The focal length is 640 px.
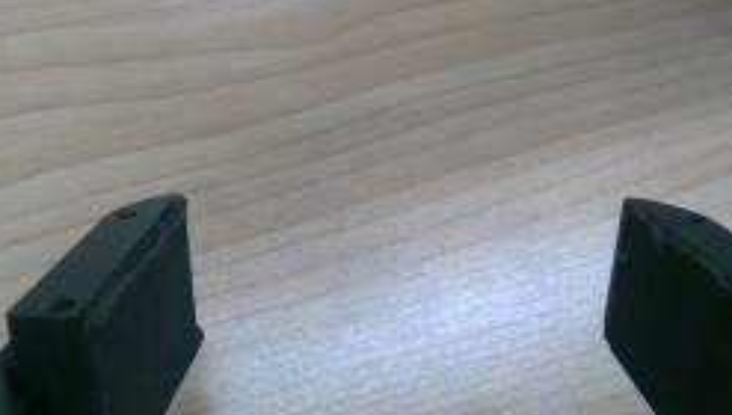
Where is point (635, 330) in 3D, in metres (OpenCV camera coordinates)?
(0.041, 0.019, 0.096)

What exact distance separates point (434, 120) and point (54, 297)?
0.351 feet

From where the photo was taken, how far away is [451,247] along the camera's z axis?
140 mm

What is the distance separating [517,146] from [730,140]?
6.1 cm

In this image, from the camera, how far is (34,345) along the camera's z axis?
0.07 meters

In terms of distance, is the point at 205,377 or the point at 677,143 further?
the point at 677,143

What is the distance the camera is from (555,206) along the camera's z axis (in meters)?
0.15

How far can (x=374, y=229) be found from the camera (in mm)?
140

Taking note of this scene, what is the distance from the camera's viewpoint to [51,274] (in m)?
0.08

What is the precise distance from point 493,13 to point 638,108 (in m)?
0.05

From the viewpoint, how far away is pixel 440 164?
15.2cm

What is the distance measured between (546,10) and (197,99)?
0.341 feet

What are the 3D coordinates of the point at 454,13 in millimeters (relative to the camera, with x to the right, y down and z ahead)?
(25, -54, 182)

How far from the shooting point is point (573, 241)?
146 mm

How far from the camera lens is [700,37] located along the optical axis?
194 mm

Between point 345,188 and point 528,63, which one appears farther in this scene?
point 528,63

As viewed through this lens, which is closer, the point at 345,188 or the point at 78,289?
the point at 78,289

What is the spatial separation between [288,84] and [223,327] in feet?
0.21

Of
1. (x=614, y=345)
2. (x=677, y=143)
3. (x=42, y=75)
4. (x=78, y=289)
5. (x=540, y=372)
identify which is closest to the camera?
(x=78, y=289)

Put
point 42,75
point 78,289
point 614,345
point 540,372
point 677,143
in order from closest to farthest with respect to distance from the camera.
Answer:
point 78,289 < point 614,345 < point 540,372 < point 42,75 < point 677,143

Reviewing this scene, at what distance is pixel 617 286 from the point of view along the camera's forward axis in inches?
3.99

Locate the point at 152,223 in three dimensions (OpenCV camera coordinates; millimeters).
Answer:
(-30, 2, 89)

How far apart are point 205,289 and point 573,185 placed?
8.9cm
